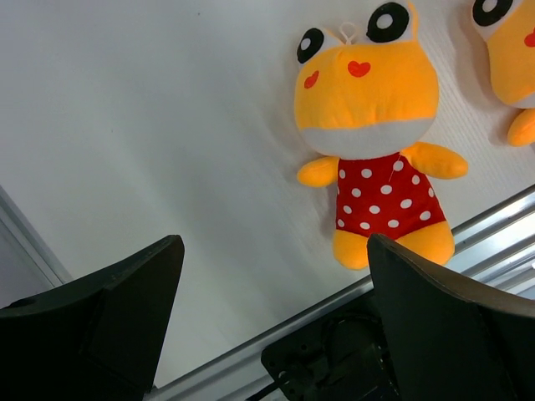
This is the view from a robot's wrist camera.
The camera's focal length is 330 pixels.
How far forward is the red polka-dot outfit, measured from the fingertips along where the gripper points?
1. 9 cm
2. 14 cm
1. 9 cm
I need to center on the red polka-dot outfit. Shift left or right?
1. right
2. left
1. right
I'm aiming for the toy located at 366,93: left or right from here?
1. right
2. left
1. right
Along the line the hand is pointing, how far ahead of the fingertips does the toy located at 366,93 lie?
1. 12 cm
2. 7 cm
1. 12 cm
